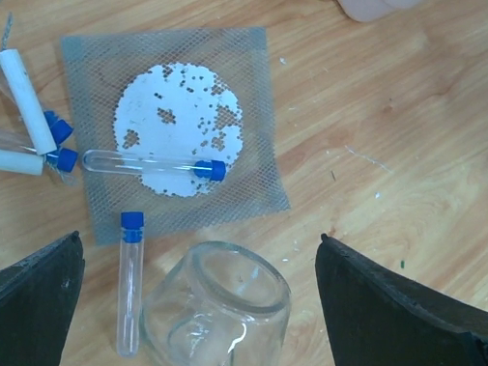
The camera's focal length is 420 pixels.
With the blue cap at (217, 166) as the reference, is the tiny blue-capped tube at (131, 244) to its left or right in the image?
left
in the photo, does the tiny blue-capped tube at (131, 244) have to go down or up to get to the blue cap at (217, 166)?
up
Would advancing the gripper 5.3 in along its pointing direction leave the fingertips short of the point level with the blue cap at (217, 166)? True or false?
false
